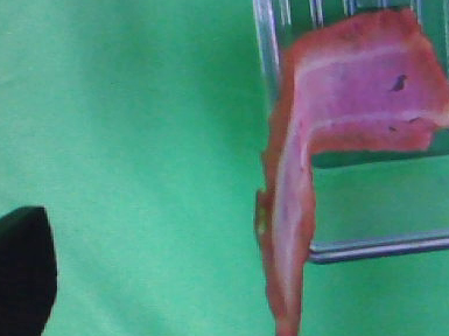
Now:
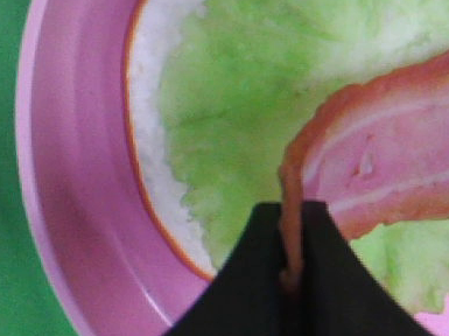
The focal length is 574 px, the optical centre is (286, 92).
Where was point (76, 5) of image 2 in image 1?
out of view
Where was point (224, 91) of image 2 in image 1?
out of view
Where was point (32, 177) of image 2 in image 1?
out of view
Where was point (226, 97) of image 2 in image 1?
out of view
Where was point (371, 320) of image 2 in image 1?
on the gripper
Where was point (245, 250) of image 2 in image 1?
on the gripper
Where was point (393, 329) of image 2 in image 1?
on the gripper
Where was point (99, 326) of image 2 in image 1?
out of view
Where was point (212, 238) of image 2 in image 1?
out of view
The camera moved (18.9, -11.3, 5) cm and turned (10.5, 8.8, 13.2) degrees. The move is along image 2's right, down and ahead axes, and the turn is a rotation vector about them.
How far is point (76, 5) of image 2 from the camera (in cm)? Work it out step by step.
Match in image 1: out of view, so can't triangulate
Estimated depth ~ 14.5 cm
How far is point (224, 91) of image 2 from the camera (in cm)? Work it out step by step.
Match in image 1: out of view, so can't triangulate
Estimated depth ~ 14.9 cm
